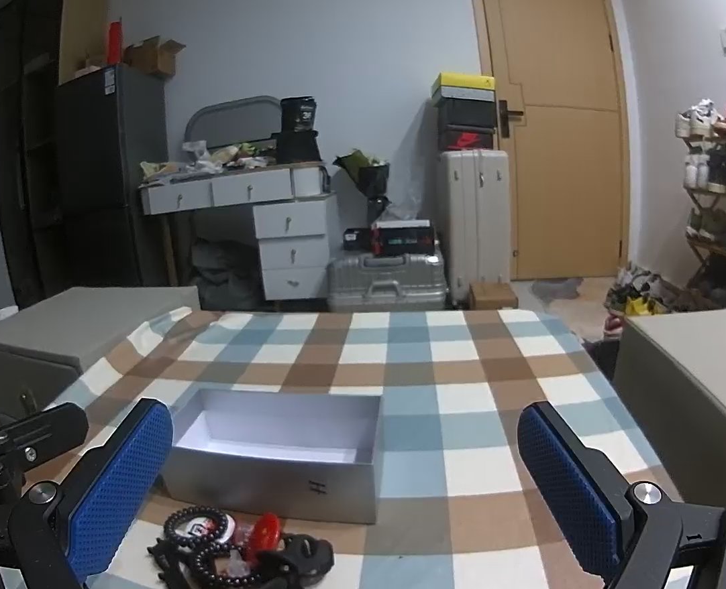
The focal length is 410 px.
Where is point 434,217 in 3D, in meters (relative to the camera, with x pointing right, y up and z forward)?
(0.389, 0.416, 2.196)

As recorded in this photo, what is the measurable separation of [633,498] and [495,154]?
5.795 feet

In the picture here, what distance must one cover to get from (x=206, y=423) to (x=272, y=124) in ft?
6.627

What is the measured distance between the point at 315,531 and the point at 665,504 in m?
0.277

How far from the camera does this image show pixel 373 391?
484mm

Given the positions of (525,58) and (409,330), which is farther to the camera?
(525,58)

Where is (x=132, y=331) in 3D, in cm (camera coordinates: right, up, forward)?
(-37.8, -6.3, 60.4)

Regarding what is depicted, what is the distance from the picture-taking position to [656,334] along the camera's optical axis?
0.436 meters

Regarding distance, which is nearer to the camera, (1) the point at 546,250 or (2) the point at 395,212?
(2) the point at 395,212

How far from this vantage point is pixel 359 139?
2134mm

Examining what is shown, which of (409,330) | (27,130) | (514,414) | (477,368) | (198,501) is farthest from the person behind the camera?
(27,130)

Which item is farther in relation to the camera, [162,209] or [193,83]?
[193,83]

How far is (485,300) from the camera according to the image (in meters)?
1.547

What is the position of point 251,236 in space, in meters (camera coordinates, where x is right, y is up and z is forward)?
(-0.626, 0.328, 2.266)

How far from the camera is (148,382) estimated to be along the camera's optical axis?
0.514 m

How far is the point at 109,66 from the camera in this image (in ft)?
5.243

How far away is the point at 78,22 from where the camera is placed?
1.697 m

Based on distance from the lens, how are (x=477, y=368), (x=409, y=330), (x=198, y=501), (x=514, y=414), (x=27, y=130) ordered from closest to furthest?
(x=198, y=501) → (x=514, y=414) → (x=477, y=368) → (x=409, y=330) → (x=27, y=130)

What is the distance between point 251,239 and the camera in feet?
7.436

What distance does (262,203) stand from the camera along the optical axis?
1.818 meters

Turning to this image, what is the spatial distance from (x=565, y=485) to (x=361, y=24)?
94.42 inches

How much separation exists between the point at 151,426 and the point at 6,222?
306.1cm

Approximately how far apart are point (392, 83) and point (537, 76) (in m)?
0.832
